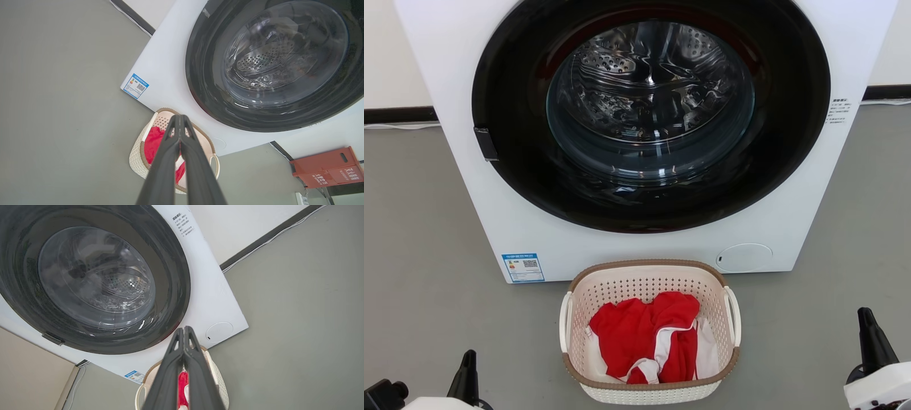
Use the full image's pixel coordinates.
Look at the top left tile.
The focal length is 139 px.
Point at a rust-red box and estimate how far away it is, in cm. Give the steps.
Pixel: (326, 167)
Opposite edges: (323, 152), (330, 186)
Size in the image = √((330 − 323)² + (186 − 152)²) = 35 px
Physical size ≈ 27.8 cm
Depth = focal length × physical size / size in the image = 139 × 27.8 / 35 = 110.4 cm
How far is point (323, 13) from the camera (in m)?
0.279
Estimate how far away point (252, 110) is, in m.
0.472
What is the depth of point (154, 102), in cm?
57.2
